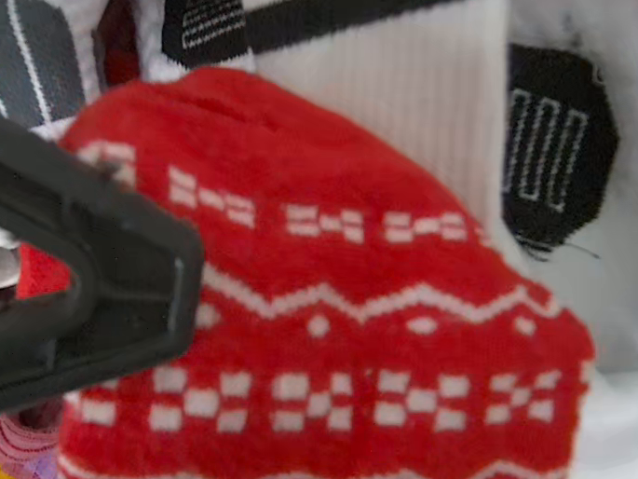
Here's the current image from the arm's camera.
Out of the red knit sock @ x=308, y=417 and the surface at x=46, y=119, which is closer in?
=> Pretty sure it's the red knit sock @ x=308, y=417.
The red knit sock @ x=308, y=417 to the surface at x=489, y=12, how far?
=> Looks like 3.0 in.
Ranking the surface at x=538, y=337 and the surface at x=591, y=16 by distance from the camera, which comes out farther?
=> The surface at x=591, y=16 is the more distant one.
Need to know how much deeper the surface at x=489, y=12 is than the surface at x=195, y=141.
=> About 1.2 in.
Say how far the surface at x=591, y=16 is from the surface at x=195, y=141.
=> Around 4.5 in.
Checking: how far is the surface at x=283, y=278 from my camera right now?
=> Estimated at 3.5 in.
Q: distance between the surface at x=305, y=375 and the surface at x=46, y=119?
=> Roughly 5.5 in.
